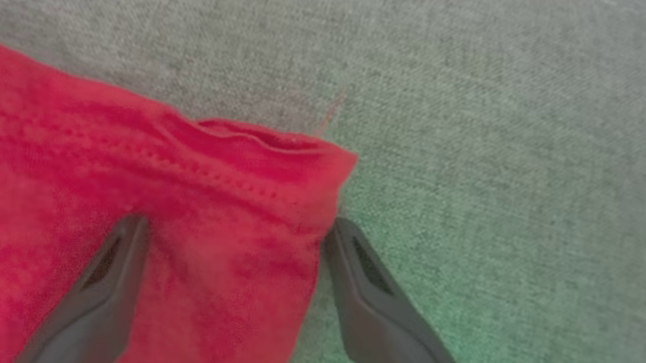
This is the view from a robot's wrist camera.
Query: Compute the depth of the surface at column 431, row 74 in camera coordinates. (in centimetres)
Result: 12
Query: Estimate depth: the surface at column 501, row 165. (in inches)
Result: 5
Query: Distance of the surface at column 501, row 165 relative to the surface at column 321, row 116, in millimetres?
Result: 47
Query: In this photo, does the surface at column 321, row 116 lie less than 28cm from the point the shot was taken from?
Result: Yep.
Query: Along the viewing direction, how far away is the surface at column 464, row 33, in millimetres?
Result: 126
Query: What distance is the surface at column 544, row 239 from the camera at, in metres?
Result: 0.13
